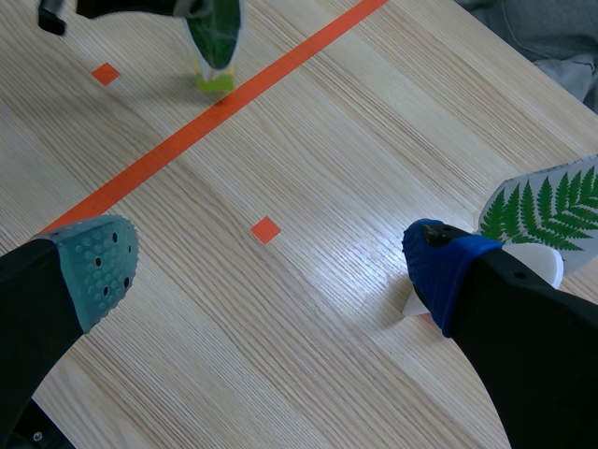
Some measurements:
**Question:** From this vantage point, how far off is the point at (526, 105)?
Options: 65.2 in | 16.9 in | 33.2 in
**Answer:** 16.9 in

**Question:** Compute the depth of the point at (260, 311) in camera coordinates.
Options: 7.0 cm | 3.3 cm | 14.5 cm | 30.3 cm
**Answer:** 30.3 cm

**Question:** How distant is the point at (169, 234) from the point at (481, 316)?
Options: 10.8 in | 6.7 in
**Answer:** 10.8 in

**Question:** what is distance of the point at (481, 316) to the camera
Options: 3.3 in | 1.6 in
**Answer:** 3.3 in

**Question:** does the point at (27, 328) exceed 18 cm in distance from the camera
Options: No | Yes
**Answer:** No

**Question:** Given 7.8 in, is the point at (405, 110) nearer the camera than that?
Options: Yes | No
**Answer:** No

